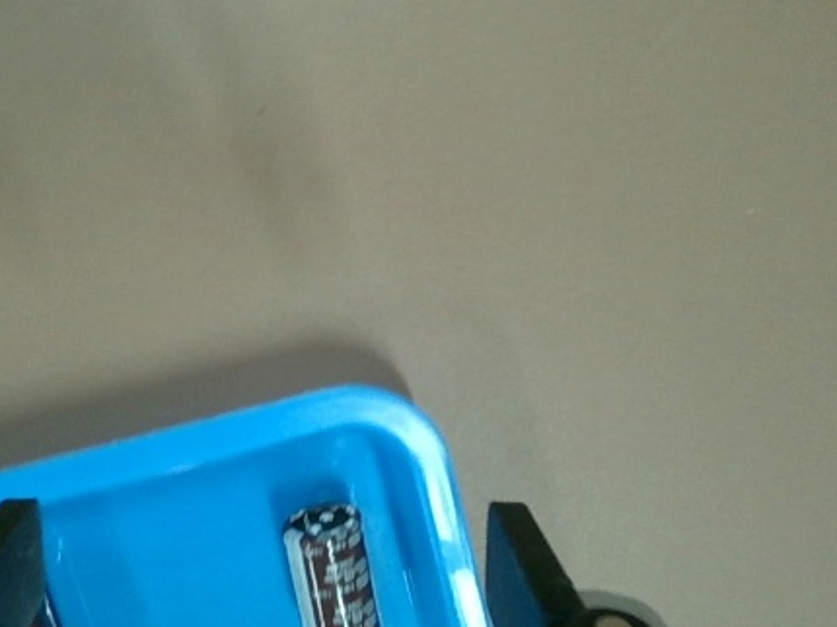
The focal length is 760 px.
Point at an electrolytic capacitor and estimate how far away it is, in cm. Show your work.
Position in the image: (326, 540)
Opposite edges: (295, 587), (369, 573)
Size in pixels = sqrt((369 - 295)**2 + (587 - 573)**2) = 75 px
True size ~ 2.7 cm
Distance = focal length * true size / size in pixels = 760 * 2.7 / 75 = 27.4 cm
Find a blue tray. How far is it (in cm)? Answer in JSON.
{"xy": [170, 581], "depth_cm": 29.5}
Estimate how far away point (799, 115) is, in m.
0.29
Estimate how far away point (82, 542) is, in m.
0.29
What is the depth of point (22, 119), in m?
0.28
